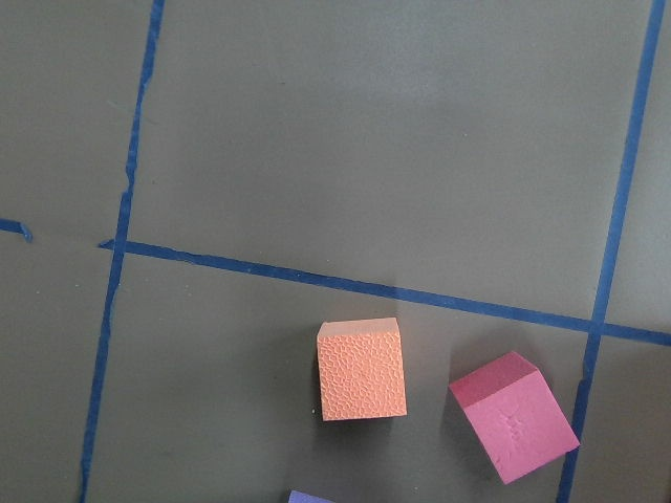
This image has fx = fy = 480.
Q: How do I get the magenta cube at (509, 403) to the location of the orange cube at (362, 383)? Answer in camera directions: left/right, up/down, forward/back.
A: 0.102 m left, 0.014 m up, 0.003 m forward
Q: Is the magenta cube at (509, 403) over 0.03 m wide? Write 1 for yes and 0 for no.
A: 1
